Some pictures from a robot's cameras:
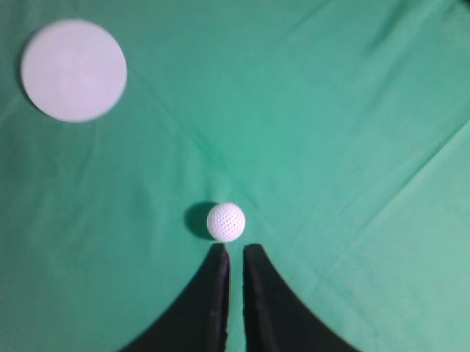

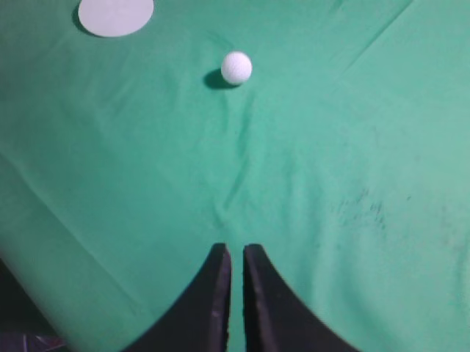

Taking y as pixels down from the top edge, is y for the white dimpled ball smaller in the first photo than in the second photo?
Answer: No
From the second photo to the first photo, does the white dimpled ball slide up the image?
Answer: No
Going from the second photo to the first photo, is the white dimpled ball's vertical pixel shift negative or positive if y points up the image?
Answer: Negative
